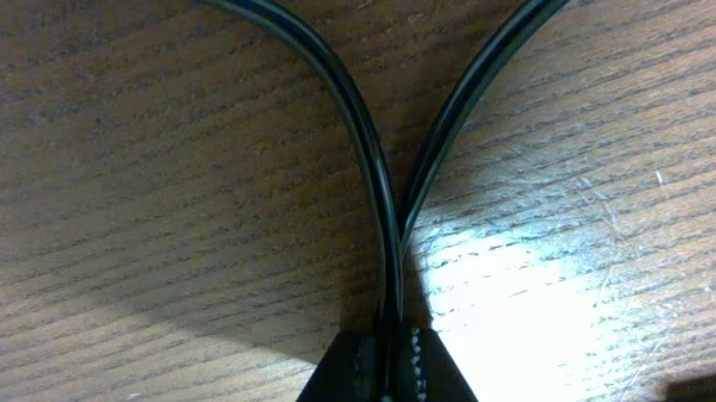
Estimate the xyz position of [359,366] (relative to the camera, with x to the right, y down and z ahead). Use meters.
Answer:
(0.000, 0.029, 0.080)

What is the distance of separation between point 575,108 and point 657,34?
0.017 metres

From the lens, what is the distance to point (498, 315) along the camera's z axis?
0.092 metres

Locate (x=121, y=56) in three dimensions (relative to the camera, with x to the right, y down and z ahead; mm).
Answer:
(-36, -22, 72)

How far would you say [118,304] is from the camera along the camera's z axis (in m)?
0.091

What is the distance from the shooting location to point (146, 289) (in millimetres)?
89

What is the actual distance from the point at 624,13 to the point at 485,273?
0.051 meters

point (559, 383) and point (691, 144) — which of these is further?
point (559, 383)

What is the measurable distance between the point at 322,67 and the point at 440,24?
0.063ft

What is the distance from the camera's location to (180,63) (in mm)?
72

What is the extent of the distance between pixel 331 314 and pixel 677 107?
73 millimetres

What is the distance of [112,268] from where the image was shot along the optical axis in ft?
0.288

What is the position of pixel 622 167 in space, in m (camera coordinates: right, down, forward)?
(0.047, -0.006, 0.078)

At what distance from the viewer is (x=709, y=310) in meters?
0.091

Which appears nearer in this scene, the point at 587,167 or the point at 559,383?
the point at 587,167

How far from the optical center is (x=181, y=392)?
10.0 centimetres

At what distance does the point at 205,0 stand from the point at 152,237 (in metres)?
0.043

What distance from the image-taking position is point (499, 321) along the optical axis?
92mm

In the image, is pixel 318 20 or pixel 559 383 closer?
pixel 318 20

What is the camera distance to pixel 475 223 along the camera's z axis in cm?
8.3

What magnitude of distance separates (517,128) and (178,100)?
56 millimetres
